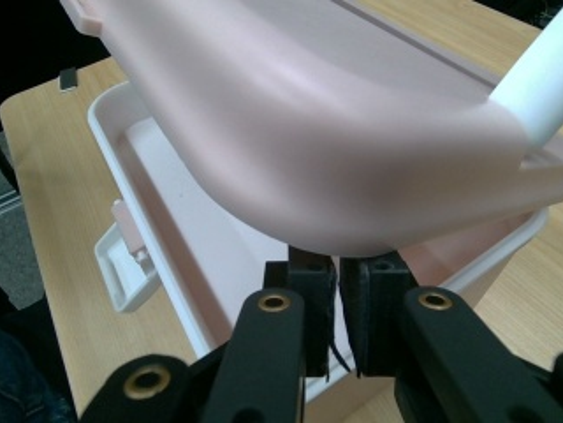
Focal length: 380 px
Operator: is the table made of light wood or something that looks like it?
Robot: yes, light wood-look
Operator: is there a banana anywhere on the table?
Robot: no, none in view
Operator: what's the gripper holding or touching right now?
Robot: it looks like it's gripping or touching the edge of a pale pink plastic lid.
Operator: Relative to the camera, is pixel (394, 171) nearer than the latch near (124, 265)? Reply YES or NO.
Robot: YES
